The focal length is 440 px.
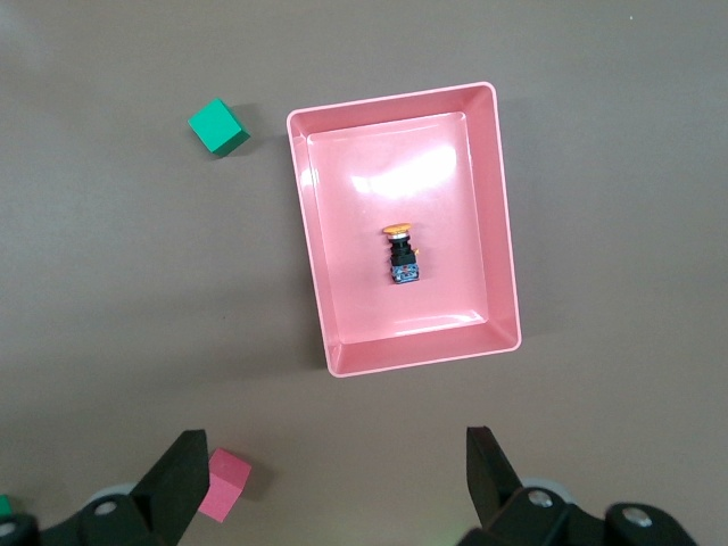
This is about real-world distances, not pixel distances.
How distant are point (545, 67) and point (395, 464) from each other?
60.4cm

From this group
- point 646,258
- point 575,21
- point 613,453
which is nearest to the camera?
point 575,21

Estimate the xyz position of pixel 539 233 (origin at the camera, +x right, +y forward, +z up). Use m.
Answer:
(0.243, 0.616, 0.058)

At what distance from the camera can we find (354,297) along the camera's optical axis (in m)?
0.630

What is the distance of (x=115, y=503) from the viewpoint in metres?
0.106

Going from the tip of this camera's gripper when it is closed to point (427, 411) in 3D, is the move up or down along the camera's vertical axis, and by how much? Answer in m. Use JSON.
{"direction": "down", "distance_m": 0.144}

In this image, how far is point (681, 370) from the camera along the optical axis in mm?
651

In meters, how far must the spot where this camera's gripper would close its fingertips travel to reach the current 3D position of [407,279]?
0.443

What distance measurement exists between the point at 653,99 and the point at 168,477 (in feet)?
2.321

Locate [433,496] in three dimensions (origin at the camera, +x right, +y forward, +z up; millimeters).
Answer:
(104, 678, -343)

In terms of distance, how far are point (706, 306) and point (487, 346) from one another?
1.156 ft

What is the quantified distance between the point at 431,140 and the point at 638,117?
0.929 ft

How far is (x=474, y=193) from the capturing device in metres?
0.608

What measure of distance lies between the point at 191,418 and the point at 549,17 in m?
0.748

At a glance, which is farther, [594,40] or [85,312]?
[85,312]

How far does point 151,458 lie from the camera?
660mm

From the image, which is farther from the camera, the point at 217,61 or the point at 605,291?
the point at 605,291

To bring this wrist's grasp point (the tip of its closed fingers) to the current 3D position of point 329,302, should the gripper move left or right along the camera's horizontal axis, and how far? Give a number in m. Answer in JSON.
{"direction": "left", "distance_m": 0.040}

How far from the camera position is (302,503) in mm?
677

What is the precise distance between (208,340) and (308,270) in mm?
179

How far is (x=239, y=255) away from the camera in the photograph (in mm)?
615

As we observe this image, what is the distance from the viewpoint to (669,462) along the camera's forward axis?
0.675 metres

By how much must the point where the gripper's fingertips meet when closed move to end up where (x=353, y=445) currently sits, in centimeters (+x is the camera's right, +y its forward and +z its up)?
(-1.0, 49.9, -19.8)

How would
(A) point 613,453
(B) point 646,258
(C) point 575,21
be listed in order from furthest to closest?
(A) point 613,453, (B) point 646,258, (C) point 575,21

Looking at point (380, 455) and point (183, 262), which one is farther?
point (380, 455)

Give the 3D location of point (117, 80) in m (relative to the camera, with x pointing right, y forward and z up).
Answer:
(-0.329, 0.575, 0.257)

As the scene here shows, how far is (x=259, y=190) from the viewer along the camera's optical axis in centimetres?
60.1
